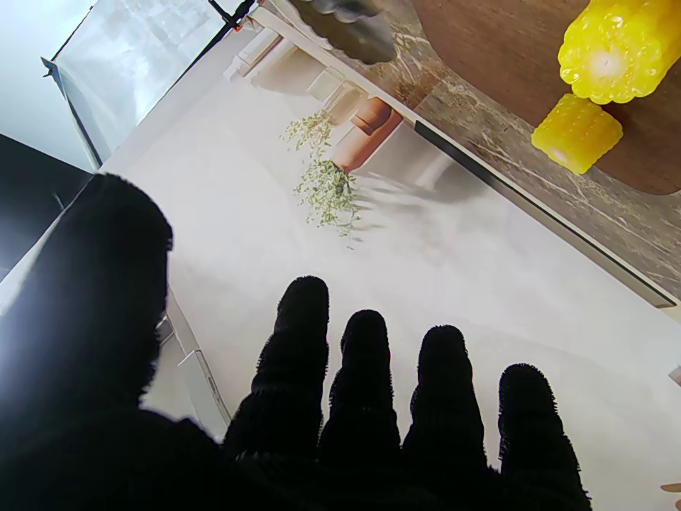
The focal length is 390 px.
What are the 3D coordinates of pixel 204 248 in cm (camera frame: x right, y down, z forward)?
(-33.0, -1.6, 93.8)

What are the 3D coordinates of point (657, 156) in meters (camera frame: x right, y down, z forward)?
(0.201, -0.063, 0.246)

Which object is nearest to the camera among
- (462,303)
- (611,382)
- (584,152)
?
(584,152)

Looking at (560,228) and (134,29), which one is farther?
(134,29)

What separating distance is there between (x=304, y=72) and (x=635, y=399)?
0.914 m

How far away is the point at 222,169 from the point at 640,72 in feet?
3.144

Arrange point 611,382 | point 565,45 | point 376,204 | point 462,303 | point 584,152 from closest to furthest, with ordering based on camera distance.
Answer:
point 565,45 → point 584,152 → point 611,382 → point 462,303 → point 376,204

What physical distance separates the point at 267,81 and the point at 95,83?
206.4 cm

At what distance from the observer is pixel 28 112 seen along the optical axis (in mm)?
2605

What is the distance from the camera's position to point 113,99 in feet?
7.649

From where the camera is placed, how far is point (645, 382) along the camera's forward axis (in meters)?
0.501

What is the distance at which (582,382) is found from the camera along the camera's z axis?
1.740 ft

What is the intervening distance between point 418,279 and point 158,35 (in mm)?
2436

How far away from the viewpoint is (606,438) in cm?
50.0

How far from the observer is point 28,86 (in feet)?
8.158

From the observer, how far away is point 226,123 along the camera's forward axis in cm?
106.6

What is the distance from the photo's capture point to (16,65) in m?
2.381

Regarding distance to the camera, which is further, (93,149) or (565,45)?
(93,149)

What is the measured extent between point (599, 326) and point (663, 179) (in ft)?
1.151

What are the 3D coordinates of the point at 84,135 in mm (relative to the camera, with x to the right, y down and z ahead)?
(-1537, -717, 2309)

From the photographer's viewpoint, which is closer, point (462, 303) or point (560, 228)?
point (560, 228)

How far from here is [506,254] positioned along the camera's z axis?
627mm

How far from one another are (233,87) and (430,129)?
0.695 metres
